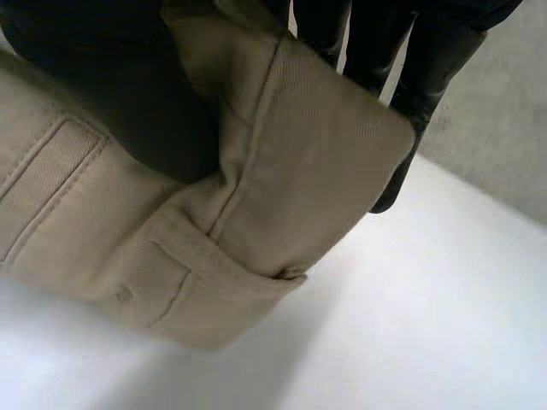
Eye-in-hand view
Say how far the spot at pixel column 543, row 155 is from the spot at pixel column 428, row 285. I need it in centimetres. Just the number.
35.4
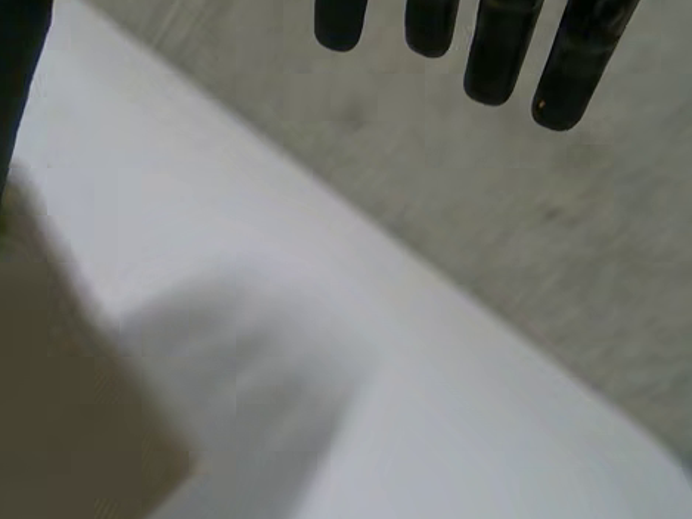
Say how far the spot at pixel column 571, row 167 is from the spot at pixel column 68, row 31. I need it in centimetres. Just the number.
47.3
